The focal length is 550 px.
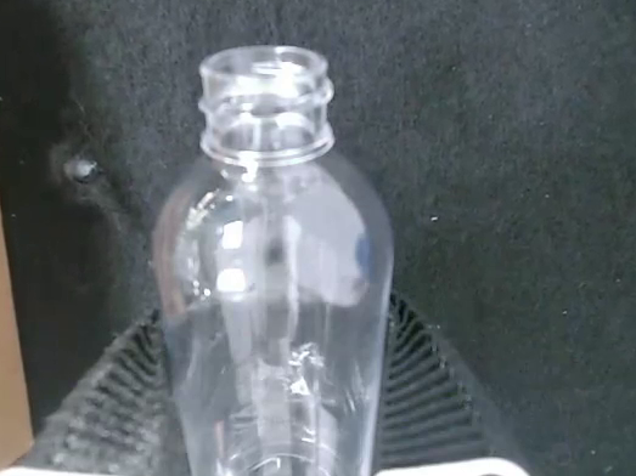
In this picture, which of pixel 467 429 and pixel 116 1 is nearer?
pixel 467 429

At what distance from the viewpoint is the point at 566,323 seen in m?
0.16

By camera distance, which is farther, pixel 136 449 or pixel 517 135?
pixel 517 135

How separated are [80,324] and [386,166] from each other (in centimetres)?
10.1

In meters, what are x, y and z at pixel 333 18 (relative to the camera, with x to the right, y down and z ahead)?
(0.005, -0.064, 0.161)

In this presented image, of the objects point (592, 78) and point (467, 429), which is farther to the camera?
point (592, 78)

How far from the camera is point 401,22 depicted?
0.16 meters

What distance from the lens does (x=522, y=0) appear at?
6.35 inches

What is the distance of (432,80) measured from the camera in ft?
0.53

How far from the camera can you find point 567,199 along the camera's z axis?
0.530 feet

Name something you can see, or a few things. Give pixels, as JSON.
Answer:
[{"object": "clear bottle", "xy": [268, 219]}]

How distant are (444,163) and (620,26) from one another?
0.06 metres

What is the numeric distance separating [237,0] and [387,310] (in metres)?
0.10

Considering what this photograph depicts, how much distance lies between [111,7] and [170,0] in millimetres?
18

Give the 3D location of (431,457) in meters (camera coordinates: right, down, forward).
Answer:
(0.017, 0.034, 0.085)

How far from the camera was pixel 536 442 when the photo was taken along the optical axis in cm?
16.2

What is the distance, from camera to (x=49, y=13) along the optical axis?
161mm

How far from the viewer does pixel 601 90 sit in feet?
0.53
